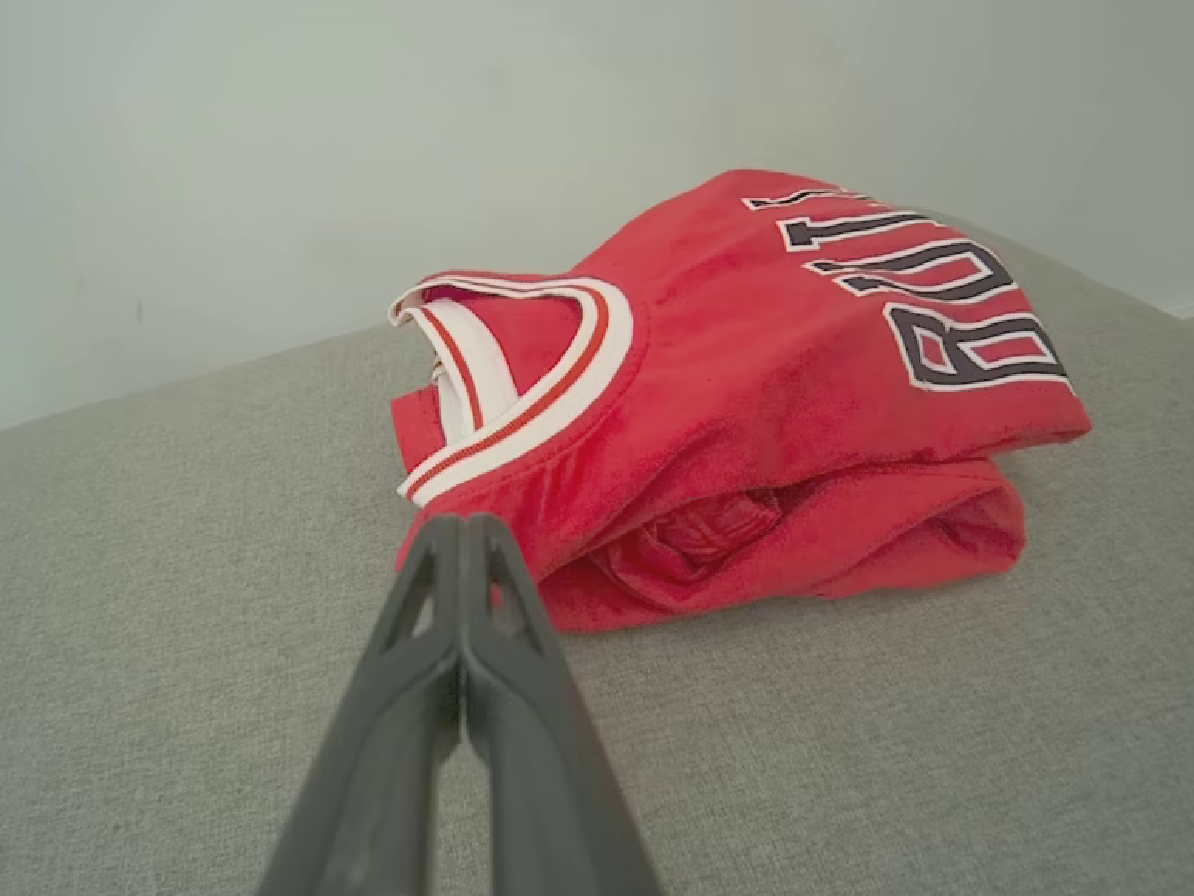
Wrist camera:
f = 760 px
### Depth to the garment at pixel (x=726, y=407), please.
198 mm from the camera.

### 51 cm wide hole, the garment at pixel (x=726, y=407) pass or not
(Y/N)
Y

